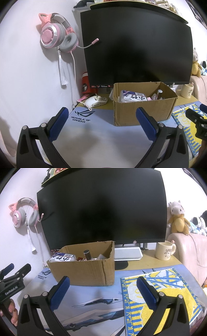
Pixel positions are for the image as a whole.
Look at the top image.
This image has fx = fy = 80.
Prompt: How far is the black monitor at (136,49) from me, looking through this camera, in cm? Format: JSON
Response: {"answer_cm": 26.9}

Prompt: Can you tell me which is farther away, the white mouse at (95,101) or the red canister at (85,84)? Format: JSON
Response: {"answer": "red canister"}

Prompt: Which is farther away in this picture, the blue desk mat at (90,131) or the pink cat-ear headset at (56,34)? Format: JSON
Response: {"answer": "blue desk mat"}

